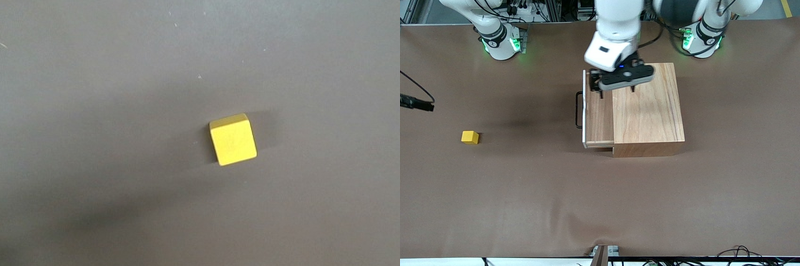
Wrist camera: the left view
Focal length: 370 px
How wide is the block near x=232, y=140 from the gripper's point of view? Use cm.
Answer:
roughly 5.2cm
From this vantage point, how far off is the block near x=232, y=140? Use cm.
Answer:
Approximately 46.8cm.
